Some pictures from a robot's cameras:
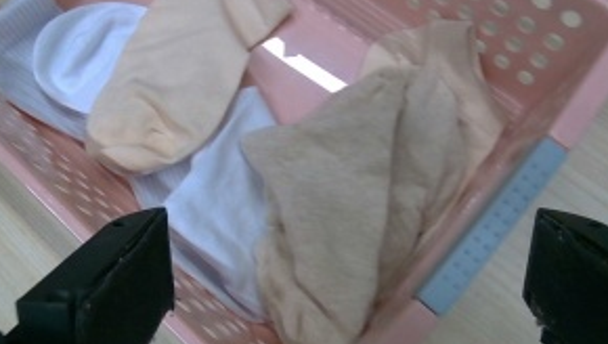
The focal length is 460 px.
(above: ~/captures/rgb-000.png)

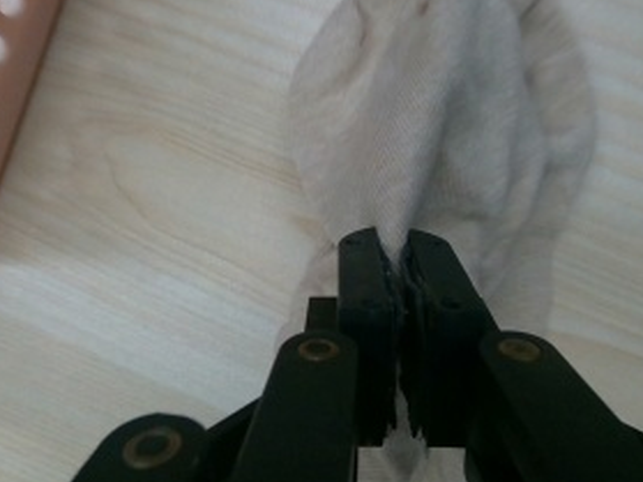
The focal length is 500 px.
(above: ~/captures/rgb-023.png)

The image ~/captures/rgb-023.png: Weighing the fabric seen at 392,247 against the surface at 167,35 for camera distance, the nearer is the fabric seen at 392,247.
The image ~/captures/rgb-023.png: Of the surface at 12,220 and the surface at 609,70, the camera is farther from the surface at 12,220.
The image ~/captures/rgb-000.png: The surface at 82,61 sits 28.0 cm from the camera.
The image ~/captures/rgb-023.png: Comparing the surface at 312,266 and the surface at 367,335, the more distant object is the surface at 312,266.
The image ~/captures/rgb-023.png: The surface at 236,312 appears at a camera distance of 16.9 cm.
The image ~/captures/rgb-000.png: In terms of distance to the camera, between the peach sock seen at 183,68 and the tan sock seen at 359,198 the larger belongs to the peach sock.
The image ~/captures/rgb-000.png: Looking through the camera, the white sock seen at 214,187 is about 23.0 cm away.
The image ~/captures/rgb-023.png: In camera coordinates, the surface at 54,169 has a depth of 17.4 cm.
